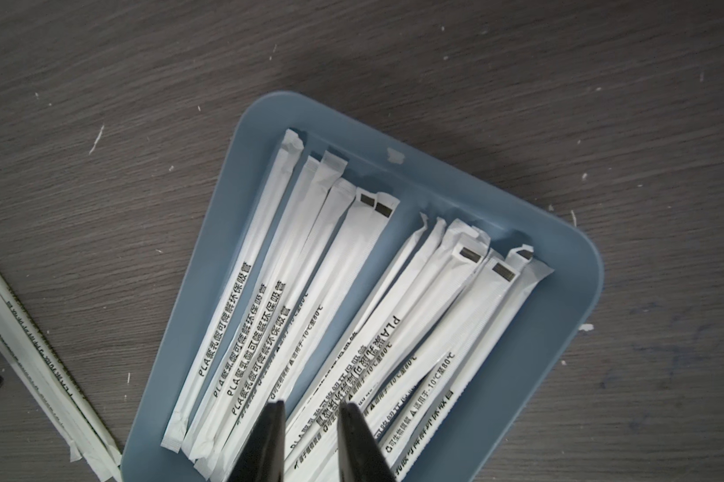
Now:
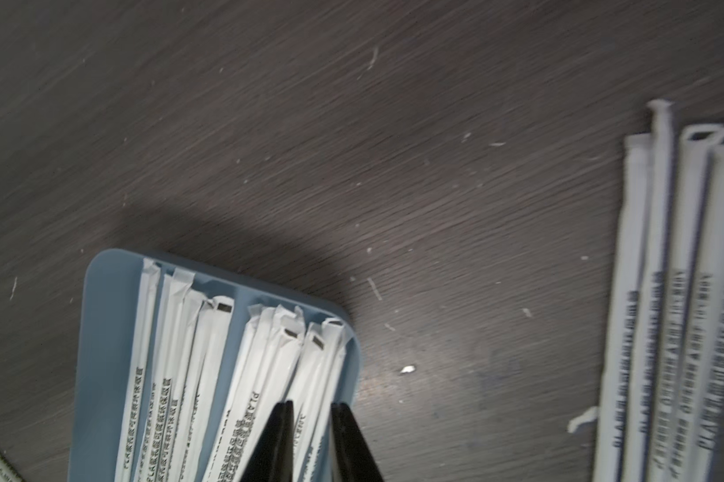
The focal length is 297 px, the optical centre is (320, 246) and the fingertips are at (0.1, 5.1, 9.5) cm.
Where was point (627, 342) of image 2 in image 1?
out of view
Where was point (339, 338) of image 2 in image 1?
[527, 273]
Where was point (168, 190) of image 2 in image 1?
[336, 49]
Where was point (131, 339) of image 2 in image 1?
[246, 226]
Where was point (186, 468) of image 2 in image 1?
[281, 388]
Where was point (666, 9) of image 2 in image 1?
out of view
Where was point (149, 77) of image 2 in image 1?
out of view
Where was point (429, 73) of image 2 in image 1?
out of view
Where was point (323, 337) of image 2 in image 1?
[511, 266]
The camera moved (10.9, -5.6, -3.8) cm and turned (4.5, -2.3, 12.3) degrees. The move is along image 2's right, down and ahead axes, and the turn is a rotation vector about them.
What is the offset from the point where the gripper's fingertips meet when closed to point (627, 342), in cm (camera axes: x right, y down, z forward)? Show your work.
Same point in image 1: out of view, so can't triangulate
Depth ≈ 17.2 cm
Right of the camera ≈ 17.9 cm
Down from the camera ≈ 5.2 cm
From the fingertips = (right, down, depth) - fingertips = (17.9, 5.2, 17.2) - (0.1, 5.1, 9.5) = (17.8, 0.1, 7.7) cm
Would closing now pinch that exact spot? no
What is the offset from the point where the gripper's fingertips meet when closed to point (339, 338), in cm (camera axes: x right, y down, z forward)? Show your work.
Same point in image 1: (527, 273)
Lens distortion: small
With the camera's turn undone = (527, 273) rotated by (-4.5, 2.3, -12.3) degrees = (550, 250)
Disparity in x = 550 - 339 = 211 px
Pixels from centre = 550 - 320 = 230 px
Depth = (focal length × move right - pixels from centre × move ahead) / disparity = (297 × 10.9 - 230 × (-3.8)) / 211 = (3237.3 - (-874)) / 211 = 4111.3 / 211 = 19.5 cm
Right of the camera ≈ 1.2 cm
Down from the camera ≈ 5.6 cm
From the fingertips = (right, down, depth) - fingertips = (1.2, 5.6, 19.5) - (0.1, 5.1, 9.5) = (1.1, 0.5, 10.0) cm
Would closing now pinch that exact spot? no
